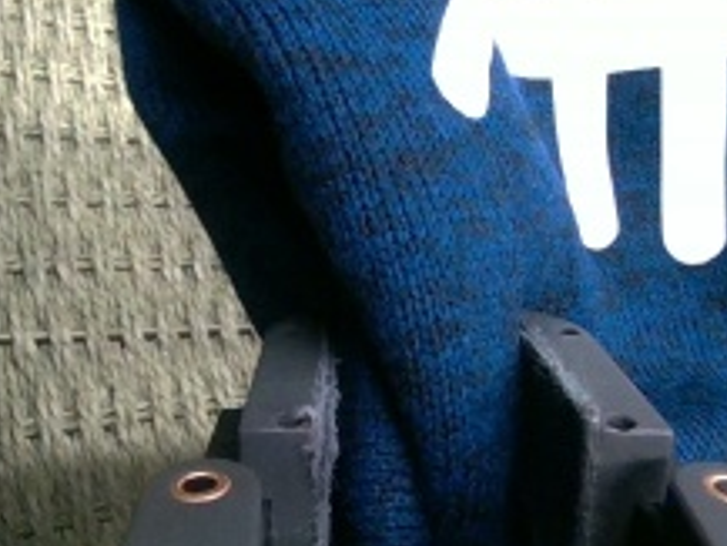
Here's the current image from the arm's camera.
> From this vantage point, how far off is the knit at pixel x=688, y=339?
The distance from the camera to the knit at pixel x=688, y=339 is 13.7 centimeters.
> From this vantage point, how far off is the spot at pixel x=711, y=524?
The distance from the camera to the spot at pixel x=711, y=524 is 6.1 centimeters.
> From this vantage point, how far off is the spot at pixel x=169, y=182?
The distance from the camera to the spot at pixel x=169, y=182 is 26.5 centimeters.
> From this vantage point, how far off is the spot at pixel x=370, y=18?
The distance from the camera to the spot at pixel x=370, y=18 is 8.9 centimeters.
